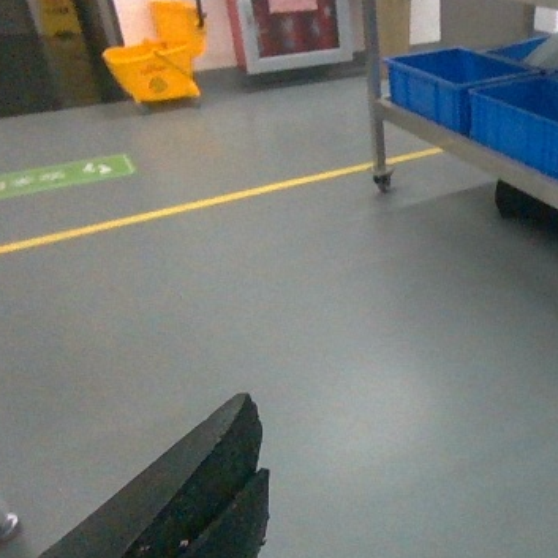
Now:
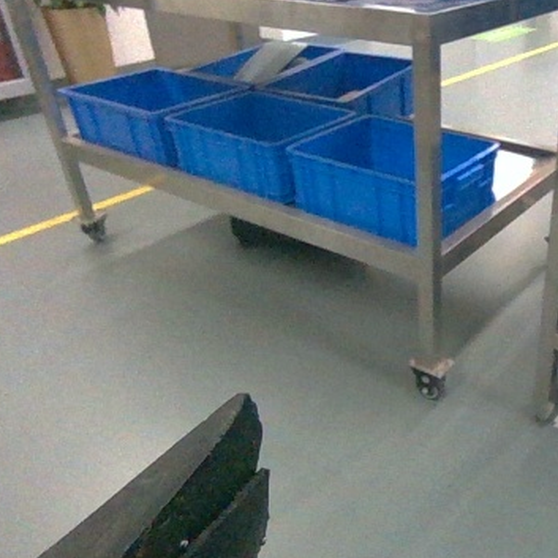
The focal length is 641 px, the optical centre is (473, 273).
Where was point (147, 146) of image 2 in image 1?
[446, 113]
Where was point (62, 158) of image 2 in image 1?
[372, 116]
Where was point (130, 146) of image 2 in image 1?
[431, 112]
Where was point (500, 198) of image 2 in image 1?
out of view
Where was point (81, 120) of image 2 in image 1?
[395, 86]
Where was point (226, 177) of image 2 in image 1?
[511, 150]
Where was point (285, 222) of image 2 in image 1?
out of view
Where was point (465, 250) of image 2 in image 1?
out of view
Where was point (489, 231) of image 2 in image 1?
out of view
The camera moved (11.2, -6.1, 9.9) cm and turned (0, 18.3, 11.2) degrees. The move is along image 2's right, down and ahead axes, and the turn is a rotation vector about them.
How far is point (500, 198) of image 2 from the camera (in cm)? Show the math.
Match in image 1: out of view, so can't triangulate
Depth ~ 167.4 cm
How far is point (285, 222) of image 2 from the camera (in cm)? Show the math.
Match in image 1: out of view, so can't triangulate
Depth ~ 159.8 cm
